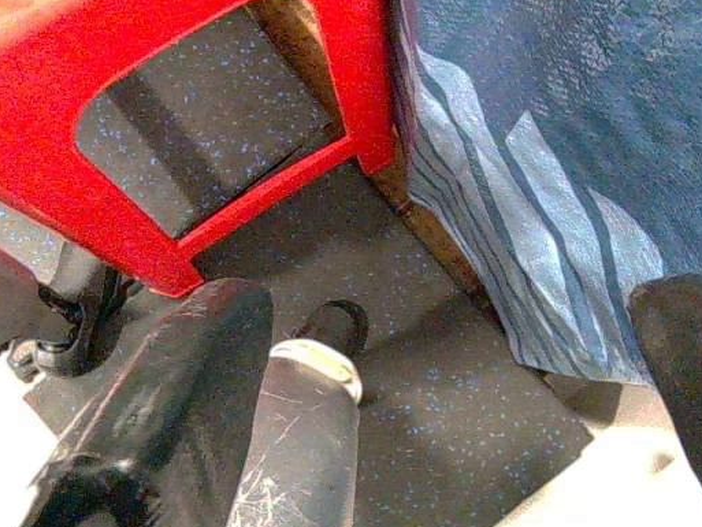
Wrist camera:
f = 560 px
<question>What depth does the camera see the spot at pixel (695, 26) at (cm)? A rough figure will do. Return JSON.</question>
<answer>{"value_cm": 16}</answer>
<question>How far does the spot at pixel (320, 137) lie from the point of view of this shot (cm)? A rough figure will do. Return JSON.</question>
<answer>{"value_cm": 65}</answer>
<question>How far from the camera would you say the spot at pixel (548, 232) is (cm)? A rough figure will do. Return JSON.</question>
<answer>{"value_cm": 34}</answer>
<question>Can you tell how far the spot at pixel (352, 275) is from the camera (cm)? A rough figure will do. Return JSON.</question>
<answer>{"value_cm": 63}</answer>
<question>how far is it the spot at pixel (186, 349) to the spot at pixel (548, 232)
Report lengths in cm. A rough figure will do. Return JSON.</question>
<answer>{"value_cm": 31}</answer>
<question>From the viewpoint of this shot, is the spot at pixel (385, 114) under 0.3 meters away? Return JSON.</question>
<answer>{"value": false}</answer>
